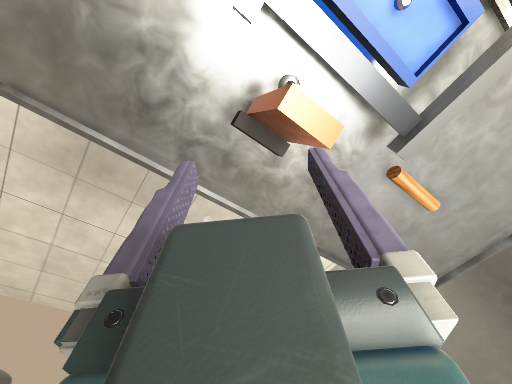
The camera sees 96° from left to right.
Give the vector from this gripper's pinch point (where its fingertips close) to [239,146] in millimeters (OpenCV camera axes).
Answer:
(-33, -79, 332)

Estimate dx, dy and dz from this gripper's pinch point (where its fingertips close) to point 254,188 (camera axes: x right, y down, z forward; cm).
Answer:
(-0.1, 1.1, 39.4)

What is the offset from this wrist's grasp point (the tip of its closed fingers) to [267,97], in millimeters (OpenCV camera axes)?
(18, -103, 130)

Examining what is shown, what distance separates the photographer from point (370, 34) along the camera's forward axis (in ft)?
1.05

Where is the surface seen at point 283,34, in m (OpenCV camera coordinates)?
(0.047, -0.271, 0.395)

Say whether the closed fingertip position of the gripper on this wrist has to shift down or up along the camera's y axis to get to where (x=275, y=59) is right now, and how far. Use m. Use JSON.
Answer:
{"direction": "up", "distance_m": 0.219}

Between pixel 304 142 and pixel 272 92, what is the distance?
7.7cm

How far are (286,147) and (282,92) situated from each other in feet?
0.48

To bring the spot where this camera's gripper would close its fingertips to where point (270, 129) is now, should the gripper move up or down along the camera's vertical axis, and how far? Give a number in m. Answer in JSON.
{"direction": "up", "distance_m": 0.080}

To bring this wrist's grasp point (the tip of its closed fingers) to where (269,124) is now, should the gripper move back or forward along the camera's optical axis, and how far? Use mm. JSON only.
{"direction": "forward", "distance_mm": 168}

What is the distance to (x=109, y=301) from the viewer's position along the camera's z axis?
0.202 feet

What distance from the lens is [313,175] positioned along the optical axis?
15.0 centimetres

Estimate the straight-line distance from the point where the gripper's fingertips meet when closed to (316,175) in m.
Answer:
0.05

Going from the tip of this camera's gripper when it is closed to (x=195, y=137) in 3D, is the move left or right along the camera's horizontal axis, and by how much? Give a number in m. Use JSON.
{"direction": "left", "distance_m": 0.124}

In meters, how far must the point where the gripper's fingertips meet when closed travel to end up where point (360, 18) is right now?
0.29

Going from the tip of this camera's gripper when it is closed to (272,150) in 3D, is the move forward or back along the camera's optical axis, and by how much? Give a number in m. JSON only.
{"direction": "forward", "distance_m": 0.218}

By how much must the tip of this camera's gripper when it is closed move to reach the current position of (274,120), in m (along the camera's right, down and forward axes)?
(0.027, -0.072, 0.127)

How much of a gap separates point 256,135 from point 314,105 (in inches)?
5.43

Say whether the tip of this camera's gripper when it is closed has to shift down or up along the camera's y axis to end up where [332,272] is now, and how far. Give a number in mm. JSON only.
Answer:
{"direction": "down", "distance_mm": 41}

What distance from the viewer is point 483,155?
1.848 feet
